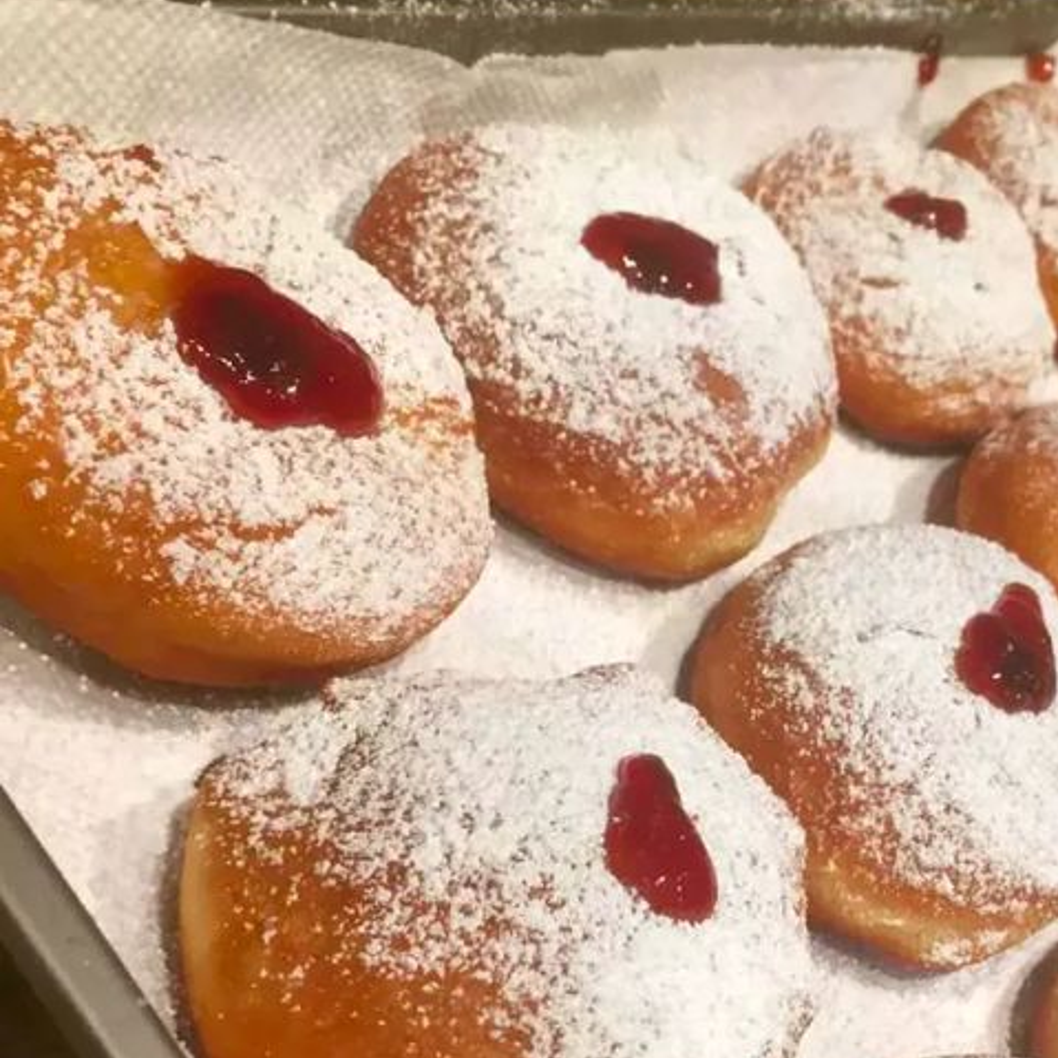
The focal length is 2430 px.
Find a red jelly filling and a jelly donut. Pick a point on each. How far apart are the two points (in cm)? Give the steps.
Red jelly filling: pixel (270, 354), depth ≈ 32.6 cm
Jelly donut: pixel (495, 966), depth ≈ 30.9 cm
Difference in the image plane ≈ 8.7 cm
Depth difference = 32.6 - 30.9 = 1.7 cm
Distance = √(difference in the image plane² + depth difference²) = √(8.7² + 1.7²) = 8.9 cm
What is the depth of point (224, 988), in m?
0.305
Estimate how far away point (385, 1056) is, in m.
0.302
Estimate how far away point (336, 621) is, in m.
0.334
